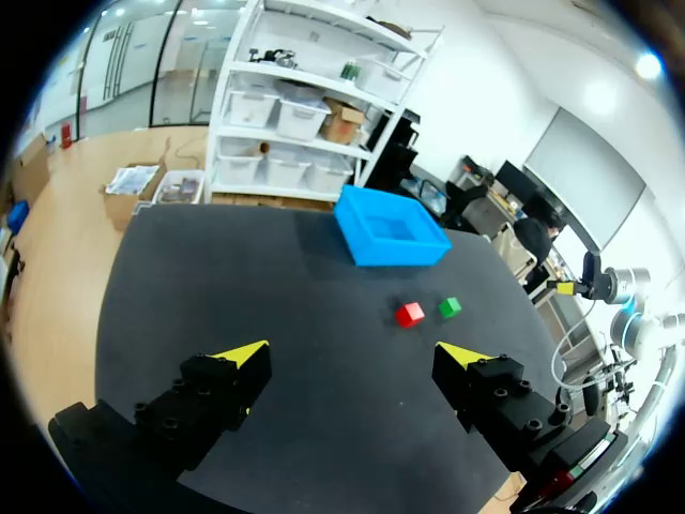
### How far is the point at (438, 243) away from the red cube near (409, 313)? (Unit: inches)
about 8.9 inches

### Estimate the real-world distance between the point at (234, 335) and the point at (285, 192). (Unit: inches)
about 55.5 inches

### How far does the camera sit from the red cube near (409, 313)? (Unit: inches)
about 13.6 inches

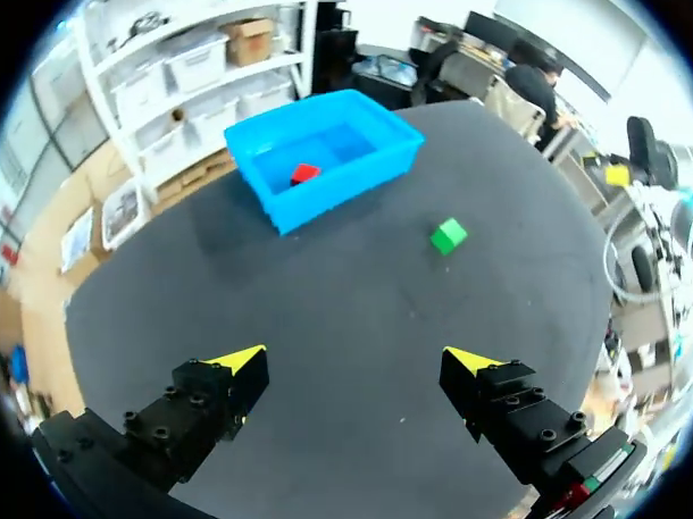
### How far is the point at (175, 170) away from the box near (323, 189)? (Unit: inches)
about 53.2 inches

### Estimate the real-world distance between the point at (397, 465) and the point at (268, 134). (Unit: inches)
about 18.0 inches

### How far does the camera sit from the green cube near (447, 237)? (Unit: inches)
about 10.8 inches

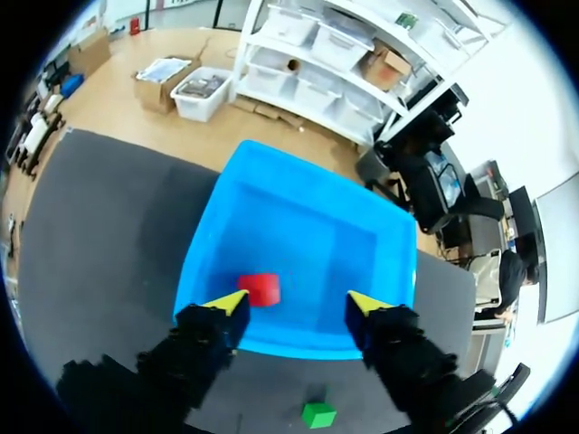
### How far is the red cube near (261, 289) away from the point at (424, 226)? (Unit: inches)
about 42.3 inches

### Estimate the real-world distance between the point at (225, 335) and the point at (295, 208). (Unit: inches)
about 7.0 inches

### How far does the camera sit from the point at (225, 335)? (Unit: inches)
about 2.9 inches

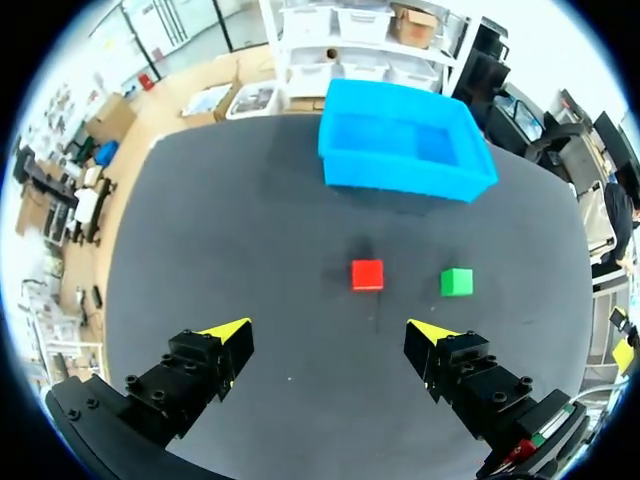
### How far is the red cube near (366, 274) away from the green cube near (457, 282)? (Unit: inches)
about 4.3 inches

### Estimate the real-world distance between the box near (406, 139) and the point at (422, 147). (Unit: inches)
about 1.1 inches

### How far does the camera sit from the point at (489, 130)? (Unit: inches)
about 29.0 inches

